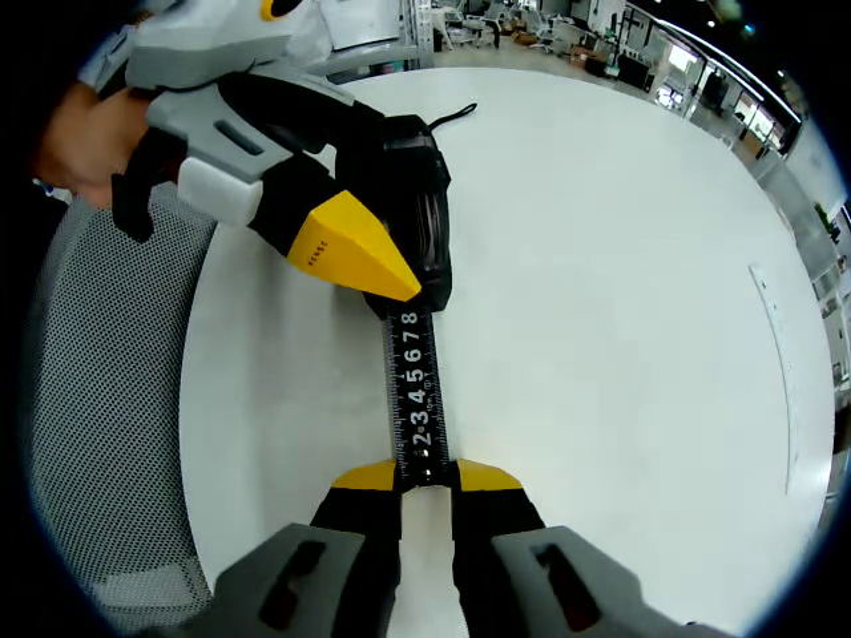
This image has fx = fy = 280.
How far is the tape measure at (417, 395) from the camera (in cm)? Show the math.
Actual size ≈ 2.3 cm
Opposite edges: (388, 398), (440, 394)
Apparent size = √((440 − 388)² + (398 − 394)²) = 52 px
Depth = focal length × actual size / apparent size = 280 × 2.3 / 52 = 12.4 cm
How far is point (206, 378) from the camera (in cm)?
14.6
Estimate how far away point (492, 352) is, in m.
0.143
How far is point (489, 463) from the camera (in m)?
0.123
